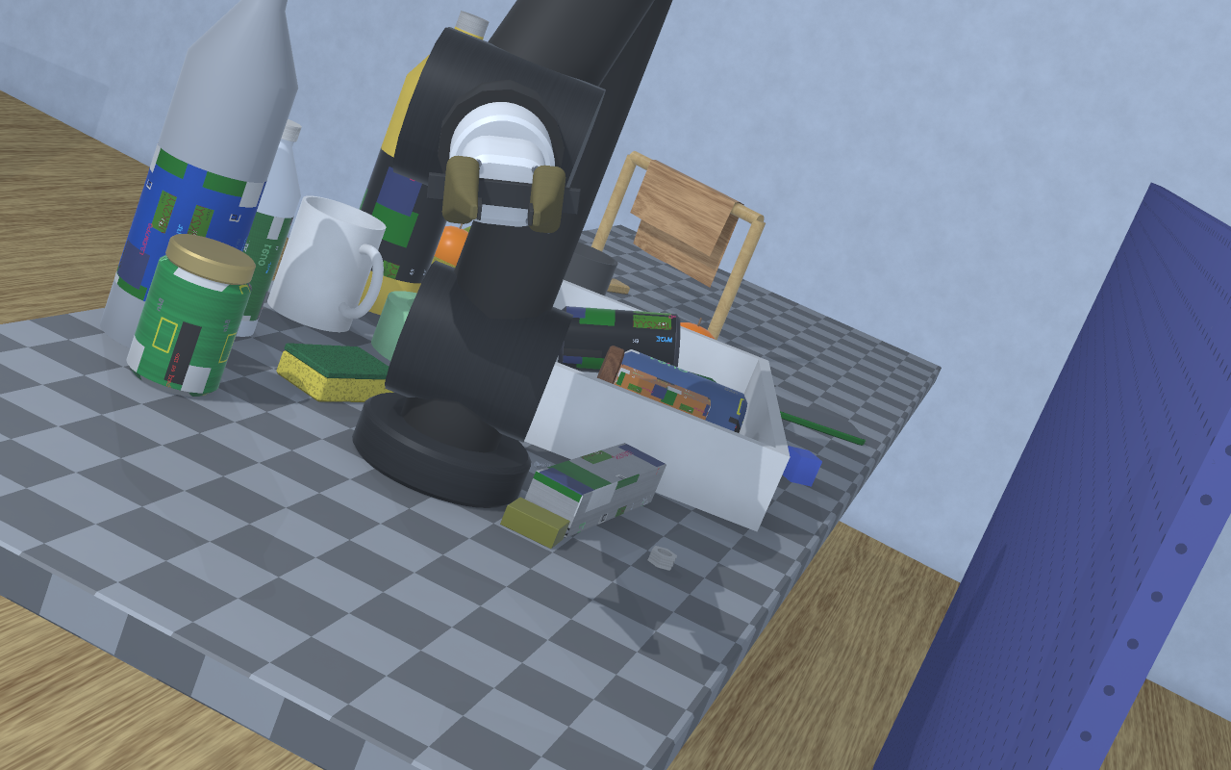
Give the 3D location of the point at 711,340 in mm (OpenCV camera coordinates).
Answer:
(105, -49, 1809)

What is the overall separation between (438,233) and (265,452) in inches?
20.89

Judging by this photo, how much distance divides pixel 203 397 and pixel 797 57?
10.313 ft

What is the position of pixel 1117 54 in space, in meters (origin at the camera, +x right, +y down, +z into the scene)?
(1.182, -0.777, 3.875)

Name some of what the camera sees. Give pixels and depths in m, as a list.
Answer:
- jar [191,316]: 1.215 m
- block [535,523]: 1.233 m

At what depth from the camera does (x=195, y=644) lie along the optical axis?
35.08 inches

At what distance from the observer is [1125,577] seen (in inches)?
31.40

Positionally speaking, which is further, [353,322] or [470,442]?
[353,322]

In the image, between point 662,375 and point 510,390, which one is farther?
point 662,375

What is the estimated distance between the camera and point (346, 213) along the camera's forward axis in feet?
5.225

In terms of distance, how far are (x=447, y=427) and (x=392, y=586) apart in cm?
21.6

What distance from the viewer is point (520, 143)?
99.6 cm

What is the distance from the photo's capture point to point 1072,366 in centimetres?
235.9

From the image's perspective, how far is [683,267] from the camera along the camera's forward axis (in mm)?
2133

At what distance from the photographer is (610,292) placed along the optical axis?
2.249 meters

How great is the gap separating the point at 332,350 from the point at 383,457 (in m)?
0.189

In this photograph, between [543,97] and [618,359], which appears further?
[618,359]

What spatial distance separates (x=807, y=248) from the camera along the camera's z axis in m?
4.211
